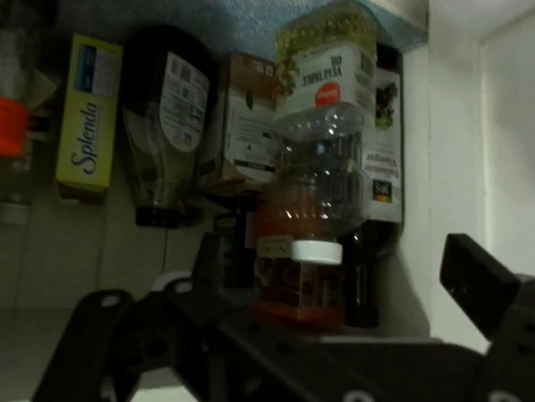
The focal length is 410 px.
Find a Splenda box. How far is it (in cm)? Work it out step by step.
Position in the image: (88, 112)
Opposite edges: (80, 201), (97, 39)
Apparent span = sqrt((97 - 80)^2 + (201 - 39)^2) = 163 px
Physical span ≈ 16.3 cm
Depth = focal length * physical span / apparent span = 410 * 16.3 / 163 = 41.0 cm
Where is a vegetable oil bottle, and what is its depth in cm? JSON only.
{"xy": [334, 73], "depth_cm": 31.6}
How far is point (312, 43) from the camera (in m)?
0.336
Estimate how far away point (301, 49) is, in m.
0.342
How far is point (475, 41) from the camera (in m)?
0.288
